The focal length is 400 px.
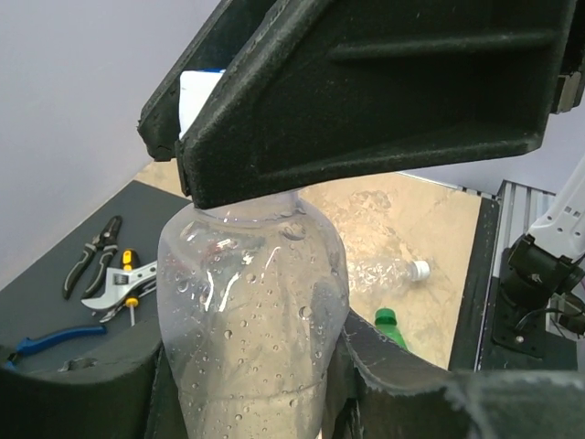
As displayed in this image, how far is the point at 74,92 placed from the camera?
667 mm

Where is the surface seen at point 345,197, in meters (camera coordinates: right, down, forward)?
(0.109, -0.046, 0.811)

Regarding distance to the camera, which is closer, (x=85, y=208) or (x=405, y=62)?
(x=405, y=62)

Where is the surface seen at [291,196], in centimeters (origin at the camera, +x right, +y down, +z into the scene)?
(0.0, -0.6, 9.6)

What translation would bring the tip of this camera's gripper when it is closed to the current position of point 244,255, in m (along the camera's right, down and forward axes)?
(-0.001, -0.017, -0.059)

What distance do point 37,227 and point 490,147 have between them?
0.77 m

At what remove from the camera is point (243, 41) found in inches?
3.76

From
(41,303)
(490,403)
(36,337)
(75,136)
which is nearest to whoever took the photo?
(490,403)

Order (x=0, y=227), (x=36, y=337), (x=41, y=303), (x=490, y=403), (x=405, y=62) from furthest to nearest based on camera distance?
(x=0, y=227) → (x=41, y=303) → (x=36, y=337) → (x=405, y=62) → (x=490, y=403)

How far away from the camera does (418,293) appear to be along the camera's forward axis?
0.65 meters

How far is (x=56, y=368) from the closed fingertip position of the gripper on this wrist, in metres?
0.50

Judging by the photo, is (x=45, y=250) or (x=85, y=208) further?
(x=85, y=208)

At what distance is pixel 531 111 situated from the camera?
88mm

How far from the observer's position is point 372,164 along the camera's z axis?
82 mm

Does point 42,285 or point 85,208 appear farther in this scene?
point 85,208

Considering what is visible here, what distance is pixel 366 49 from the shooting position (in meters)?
0.07

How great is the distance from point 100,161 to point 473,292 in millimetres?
723

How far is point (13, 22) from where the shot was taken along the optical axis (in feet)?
1.80

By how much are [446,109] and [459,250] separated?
0.68 metres

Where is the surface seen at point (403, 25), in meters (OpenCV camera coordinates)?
(0.022, -0.038, 0.077)

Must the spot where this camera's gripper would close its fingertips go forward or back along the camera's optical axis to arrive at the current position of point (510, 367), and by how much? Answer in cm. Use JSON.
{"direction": "forward", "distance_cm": 40.1}

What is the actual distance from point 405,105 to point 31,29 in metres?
0.69

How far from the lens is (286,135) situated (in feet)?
0.25

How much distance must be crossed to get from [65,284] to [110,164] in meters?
0.29

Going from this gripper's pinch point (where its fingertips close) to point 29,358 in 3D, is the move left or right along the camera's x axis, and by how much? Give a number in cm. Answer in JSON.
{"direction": "left", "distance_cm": 34.1}

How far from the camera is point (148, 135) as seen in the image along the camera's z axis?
0.10 metres
